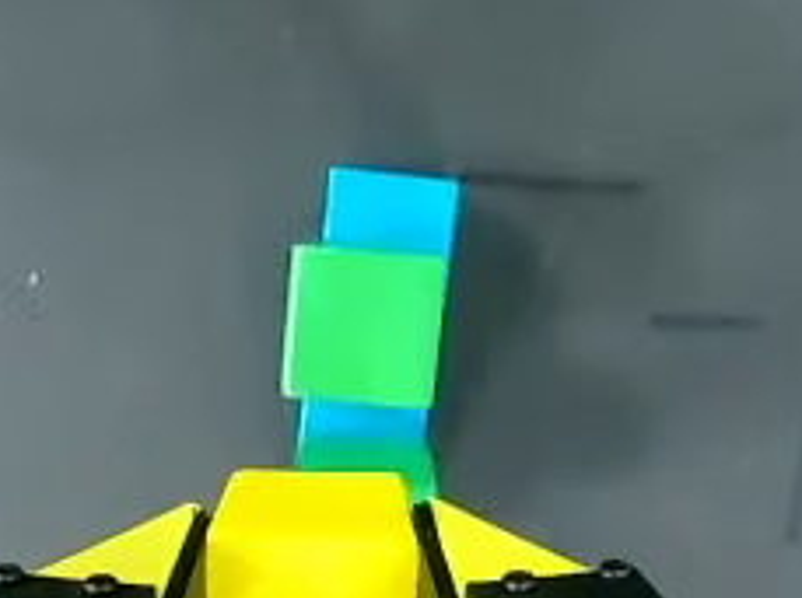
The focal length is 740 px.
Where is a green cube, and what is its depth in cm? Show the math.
Pixel: (365, 312)
Endpoints: (289, 319), (439, 333)
Apparent span = sqrt((439 - 289)**2 + (333 - 319)**2) = 151 px
Actual span ~ 2.9 cm
Depth = focal length * actual span / apparent span = 740 * 2.9 / 151 = 14.2 cm
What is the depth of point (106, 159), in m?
0.204
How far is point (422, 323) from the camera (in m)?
0.141
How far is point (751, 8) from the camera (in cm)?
18.9
